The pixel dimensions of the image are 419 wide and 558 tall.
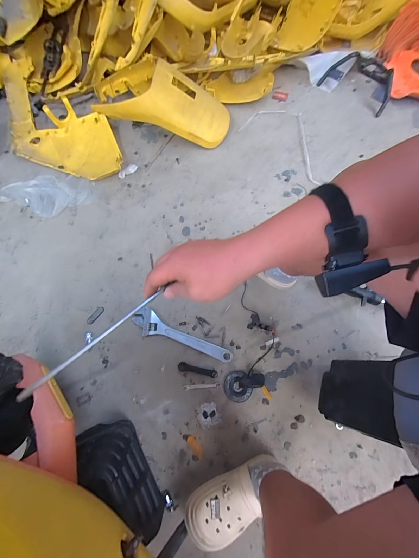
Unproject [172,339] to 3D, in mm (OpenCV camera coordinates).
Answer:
(-120, 204, 740)

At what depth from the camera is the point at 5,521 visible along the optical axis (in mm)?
250

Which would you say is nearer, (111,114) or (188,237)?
(188,237)

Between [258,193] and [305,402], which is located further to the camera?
[258,193]

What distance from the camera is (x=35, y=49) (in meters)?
1.194

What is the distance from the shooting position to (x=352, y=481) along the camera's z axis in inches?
23.71

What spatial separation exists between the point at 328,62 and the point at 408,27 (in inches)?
15.12

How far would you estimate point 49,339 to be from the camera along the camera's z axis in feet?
2.501

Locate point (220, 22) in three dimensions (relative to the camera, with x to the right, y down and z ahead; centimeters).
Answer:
(5.5, -127.9, 117.2)

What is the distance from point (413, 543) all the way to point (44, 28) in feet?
6.620

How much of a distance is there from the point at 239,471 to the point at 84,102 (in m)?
1.619

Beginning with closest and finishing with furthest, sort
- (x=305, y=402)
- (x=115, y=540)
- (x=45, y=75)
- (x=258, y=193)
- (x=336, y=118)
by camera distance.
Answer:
(x=115, y=540)
(x=305, y=402)
(x=258, y=193)
(x=336, y=118)
(x=45, y=75)

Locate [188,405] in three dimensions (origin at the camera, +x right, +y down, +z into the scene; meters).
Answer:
(-0.064, 0.389, 0.676)

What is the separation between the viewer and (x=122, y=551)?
0.369 m

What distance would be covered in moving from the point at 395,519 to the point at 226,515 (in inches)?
16.94

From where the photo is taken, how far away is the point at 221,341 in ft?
2.427

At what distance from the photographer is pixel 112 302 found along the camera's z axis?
31.54 inches

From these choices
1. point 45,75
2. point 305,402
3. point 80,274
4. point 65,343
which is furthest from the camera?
point 45,75

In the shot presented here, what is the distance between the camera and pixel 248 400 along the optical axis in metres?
0.675

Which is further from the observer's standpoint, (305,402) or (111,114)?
(111,114)

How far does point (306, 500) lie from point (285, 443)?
34.1cm

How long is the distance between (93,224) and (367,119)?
127.2 cm

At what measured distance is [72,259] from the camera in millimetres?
864
